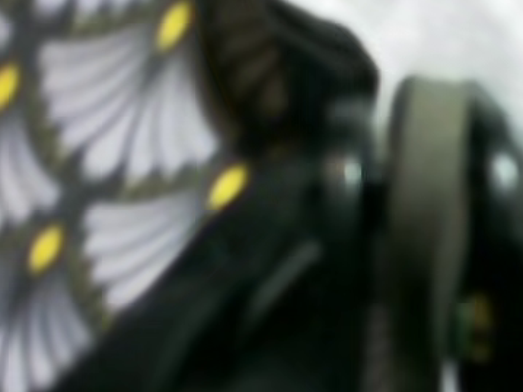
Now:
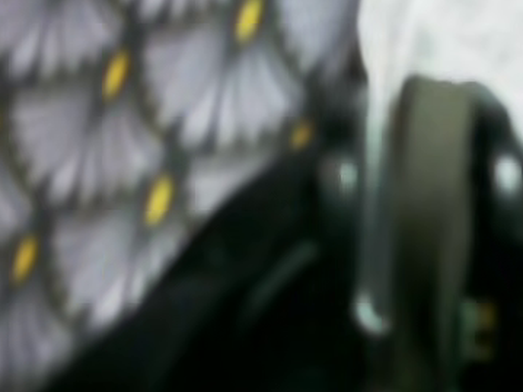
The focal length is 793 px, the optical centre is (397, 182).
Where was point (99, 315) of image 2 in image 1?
out of view
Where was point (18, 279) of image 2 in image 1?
out of view
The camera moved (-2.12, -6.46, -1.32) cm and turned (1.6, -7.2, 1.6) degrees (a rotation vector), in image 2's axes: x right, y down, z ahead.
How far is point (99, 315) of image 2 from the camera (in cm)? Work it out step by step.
Same point in image 1: out of view, so can't triangulate
Depth by eye ≈ 15.0 cm
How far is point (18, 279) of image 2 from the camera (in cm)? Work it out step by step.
Same point in image 1: out of view, so can't triangulate
Depth by eye ≈ 15.2 cm
